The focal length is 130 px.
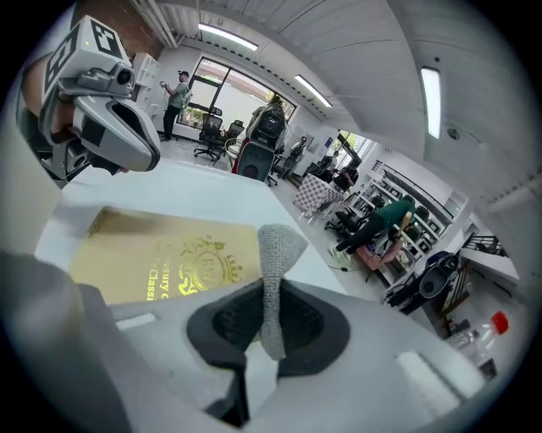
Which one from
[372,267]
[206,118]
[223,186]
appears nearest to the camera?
[223,186]

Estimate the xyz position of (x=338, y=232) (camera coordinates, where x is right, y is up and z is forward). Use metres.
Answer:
(1.658, -0.441, 2.967)

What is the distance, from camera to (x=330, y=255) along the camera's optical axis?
6.526ft

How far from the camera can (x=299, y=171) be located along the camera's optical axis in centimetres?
534.0

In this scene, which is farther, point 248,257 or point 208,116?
point 208,116

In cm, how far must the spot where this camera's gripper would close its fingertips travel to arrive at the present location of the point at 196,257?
7.7

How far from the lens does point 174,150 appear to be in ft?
7.715

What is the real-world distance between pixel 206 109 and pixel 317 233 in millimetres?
4615

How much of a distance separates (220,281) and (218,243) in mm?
51

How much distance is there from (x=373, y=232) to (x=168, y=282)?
2.214 meters

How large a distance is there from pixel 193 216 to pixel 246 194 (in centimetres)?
20.5

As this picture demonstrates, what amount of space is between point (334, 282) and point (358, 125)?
14.873ft

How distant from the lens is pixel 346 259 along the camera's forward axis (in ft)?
6.725

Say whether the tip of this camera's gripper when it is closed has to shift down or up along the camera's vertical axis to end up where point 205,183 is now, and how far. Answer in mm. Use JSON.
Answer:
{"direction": "up", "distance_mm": 146}

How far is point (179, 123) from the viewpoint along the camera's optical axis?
2.830 m

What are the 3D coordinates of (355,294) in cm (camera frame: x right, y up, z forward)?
(119.7, -114.4, 146.8)

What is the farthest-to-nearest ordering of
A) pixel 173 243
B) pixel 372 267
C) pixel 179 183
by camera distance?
pixel 372 267, pixel 179 183, pixel 173 243

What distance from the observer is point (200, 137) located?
7.871 feet

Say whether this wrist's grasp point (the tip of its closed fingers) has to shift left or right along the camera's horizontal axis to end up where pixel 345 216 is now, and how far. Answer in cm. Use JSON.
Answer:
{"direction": "right", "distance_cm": 160.6}

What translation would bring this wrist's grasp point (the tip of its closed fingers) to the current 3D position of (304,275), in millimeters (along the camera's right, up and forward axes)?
(76, -74, 146)

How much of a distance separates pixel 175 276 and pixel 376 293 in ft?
9.326

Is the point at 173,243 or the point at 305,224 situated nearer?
the point at 173,243

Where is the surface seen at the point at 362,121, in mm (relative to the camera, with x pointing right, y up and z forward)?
(2606, 2704, 2697)

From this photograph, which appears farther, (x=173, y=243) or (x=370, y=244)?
(x=370, y=244)

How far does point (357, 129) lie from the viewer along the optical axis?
3.221 m

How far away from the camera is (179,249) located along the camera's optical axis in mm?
121
